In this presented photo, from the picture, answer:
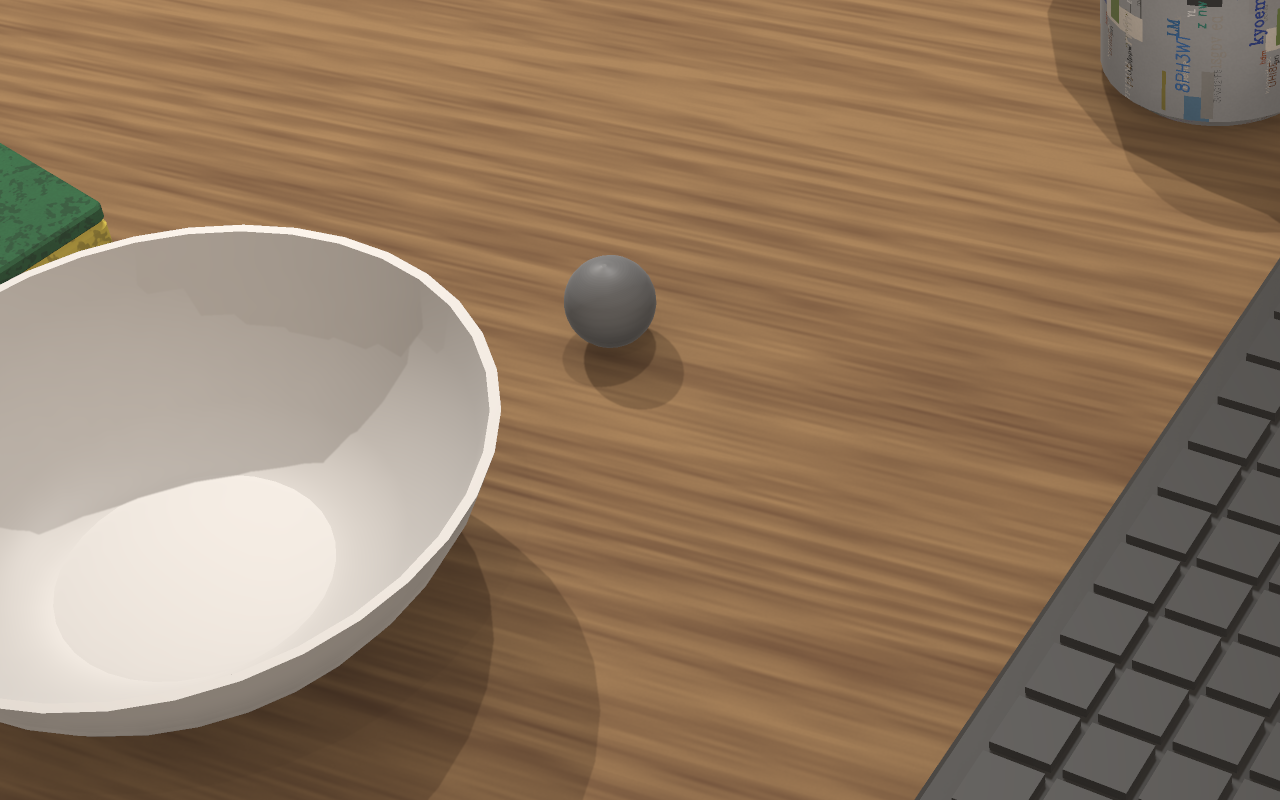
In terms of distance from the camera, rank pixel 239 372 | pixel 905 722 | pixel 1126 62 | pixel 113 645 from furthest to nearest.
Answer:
pixel 1126 62
pixel 239 372
pixel 113 645
pixel 905 722

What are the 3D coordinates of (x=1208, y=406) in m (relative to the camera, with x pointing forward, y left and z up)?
(0.708, -0.151, -0.002)

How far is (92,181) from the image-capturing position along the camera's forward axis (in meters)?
0.87

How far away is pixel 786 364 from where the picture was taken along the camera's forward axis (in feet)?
2.50

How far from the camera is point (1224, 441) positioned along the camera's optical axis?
0.69 m

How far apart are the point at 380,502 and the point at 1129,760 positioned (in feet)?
0.72

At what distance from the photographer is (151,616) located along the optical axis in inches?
27.98

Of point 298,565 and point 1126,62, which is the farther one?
point 1126,62

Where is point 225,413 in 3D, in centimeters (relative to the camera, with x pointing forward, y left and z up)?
(75.8, 11.8, -0.4)

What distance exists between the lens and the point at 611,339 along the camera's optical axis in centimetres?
76.3

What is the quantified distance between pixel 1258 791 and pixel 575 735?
168 mm

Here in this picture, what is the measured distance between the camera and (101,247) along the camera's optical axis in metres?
0.76

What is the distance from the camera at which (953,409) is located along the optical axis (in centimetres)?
73.9

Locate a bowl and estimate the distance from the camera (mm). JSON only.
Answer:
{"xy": [222, 469], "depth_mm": 750}

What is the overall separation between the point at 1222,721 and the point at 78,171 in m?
0.43

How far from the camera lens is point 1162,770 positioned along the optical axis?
61.6 cm

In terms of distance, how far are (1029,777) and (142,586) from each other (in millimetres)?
249

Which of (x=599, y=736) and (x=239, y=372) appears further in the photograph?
(x=239, y=372)
